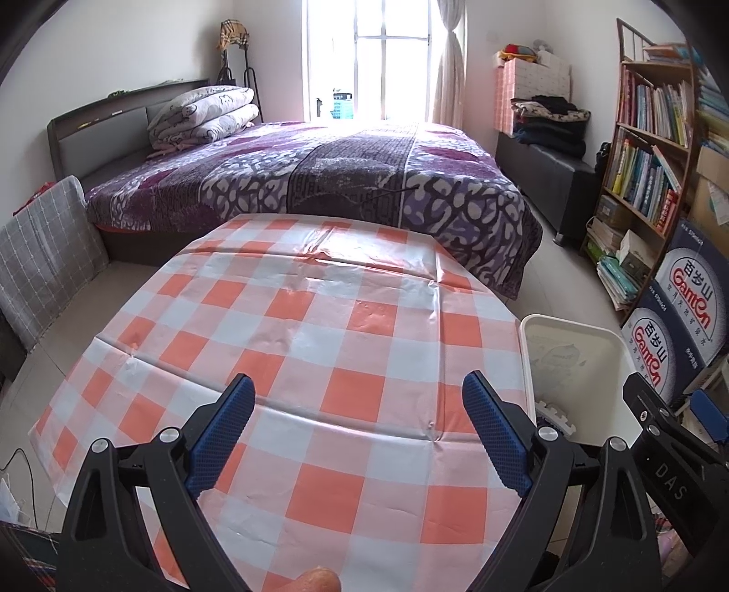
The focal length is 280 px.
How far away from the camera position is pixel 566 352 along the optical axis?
1.188ft

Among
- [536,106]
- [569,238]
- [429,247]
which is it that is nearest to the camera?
[429,247]

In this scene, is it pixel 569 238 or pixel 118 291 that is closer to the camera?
pixel 118 291

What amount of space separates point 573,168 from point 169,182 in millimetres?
1516

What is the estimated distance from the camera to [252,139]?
3.827 ft

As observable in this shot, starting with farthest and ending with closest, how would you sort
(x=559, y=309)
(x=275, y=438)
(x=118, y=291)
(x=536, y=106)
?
(x=536, y=106)
(x=118, y=291)
(x=559, y=309)
(x=275, y=438)

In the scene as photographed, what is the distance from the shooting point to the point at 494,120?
1.841m

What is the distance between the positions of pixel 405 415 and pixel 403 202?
437mm

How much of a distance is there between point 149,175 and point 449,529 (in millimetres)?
1327

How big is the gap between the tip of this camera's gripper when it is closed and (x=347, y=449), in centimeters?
13.7

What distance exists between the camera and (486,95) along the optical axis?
1.718 metres

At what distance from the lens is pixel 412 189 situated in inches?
21.37

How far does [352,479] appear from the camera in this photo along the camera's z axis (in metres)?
0.205

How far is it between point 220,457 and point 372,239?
45.3 centimetres

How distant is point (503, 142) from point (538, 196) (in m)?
0.928

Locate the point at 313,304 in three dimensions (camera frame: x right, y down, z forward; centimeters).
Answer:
(-6.1, 0.3, 36.8)

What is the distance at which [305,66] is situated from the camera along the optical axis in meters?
1.868

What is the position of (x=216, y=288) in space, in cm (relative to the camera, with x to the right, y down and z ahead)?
(-21.9, -2.1, 39.4)

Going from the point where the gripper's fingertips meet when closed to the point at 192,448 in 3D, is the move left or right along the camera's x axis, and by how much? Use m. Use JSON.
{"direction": "left", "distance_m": 0.048}

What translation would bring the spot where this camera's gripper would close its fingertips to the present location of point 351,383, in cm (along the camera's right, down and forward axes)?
(-0.7, 4.9, 15.0)

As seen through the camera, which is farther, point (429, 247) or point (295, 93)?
point (295, 93)

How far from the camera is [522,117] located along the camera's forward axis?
4.053 ft

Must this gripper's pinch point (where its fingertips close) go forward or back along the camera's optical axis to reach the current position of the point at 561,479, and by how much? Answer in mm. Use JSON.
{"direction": "back", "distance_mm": 83}

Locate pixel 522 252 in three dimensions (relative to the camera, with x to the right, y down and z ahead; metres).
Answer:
(0.361, -0.110, 0.538)

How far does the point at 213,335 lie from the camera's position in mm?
325

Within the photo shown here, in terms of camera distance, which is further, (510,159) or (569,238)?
(510,159)

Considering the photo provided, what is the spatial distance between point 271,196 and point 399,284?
0.406m
